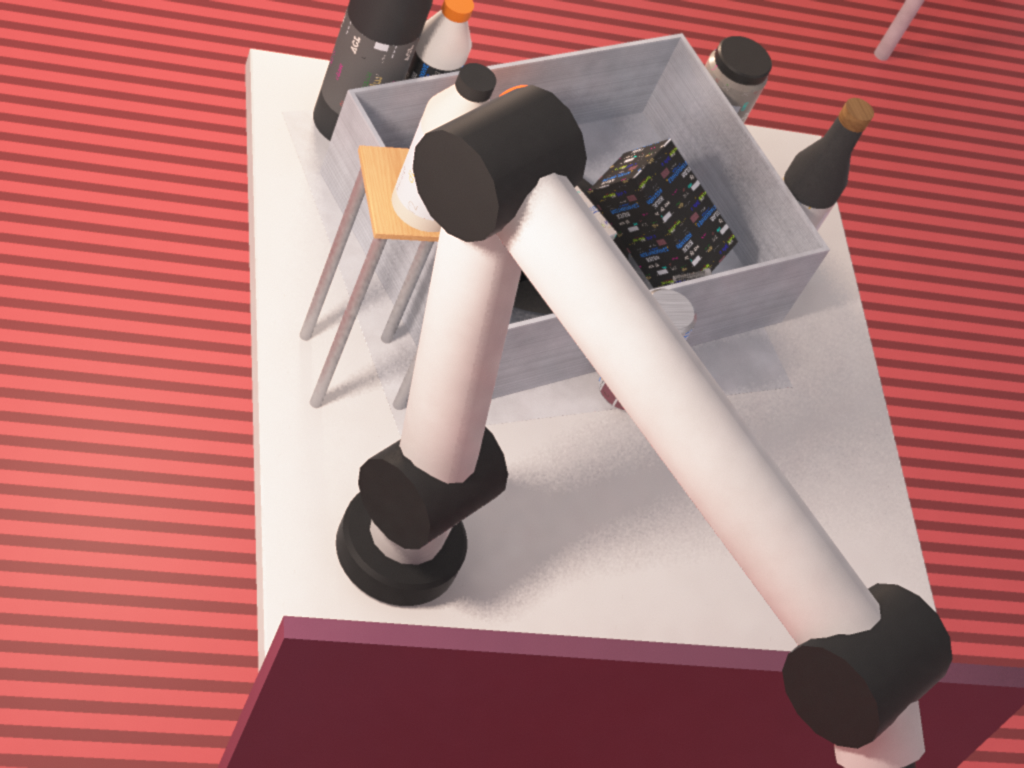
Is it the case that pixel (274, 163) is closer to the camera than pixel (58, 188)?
yes
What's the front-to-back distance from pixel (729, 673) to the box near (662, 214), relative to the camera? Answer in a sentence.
The box near (662, 214) sits deeper in the scene than pixel (729, 673), by 29 cm.
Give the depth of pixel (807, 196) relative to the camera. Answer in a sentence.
As far as I can tell, pixel (807, 196) is 205 cm from the camera.
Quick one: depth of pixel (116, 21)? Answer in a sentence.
As far as I can tell, pixel (116, 21) is 322 cm from the camera.
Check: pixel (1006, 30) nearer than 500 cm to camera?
yes
